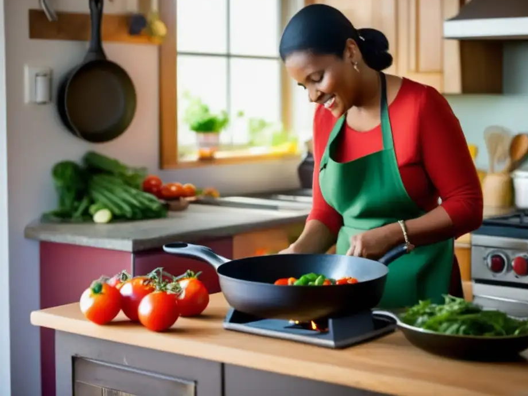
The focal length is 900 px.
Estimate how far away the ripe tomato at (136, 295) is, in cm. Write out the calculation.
Edges: (146, 276), (125, 314)
Real size ≈ 9.4 cm
Size in pixels = √((146 − 125)² + (314 − 276)²) = 43 px
Distance from the camera = focal length × real size / size in pixels = 900 × 9.4 / 43 = 196.7 cm
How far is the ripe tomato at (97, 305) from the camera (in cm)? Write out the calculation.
Edges: (99, 280), (99, 325)
Real size ≈ 9.4 cm
Size in pixels = 325 − 280 = 45 px
Distance from the camera = focal length × real size / size in pixels = 900 × 9.4 / 45 = 188.0 cm
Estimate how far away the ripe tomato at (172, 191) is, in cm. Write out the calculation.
Edges: (160, 191), (184, 191)
Real size ≈ 10.3 cm
Size in pixels = 184 − 160 = 24 px
Distance from the camera = focal length × real size / size in pixels = 900 × 10.3 / 24 = 386.2 cm
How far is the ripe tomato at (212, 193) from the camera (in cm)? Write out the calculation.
Edges: (202, 192), (220, 194)
Real size ≈ 8.1 cm
Size in pixels = √((220 − 202)² + (194 − 192)²) = 18 px
Distance from the camera = focal length × real size / size in pixels = 900 × 8.1 / 18 = 405.0 cm
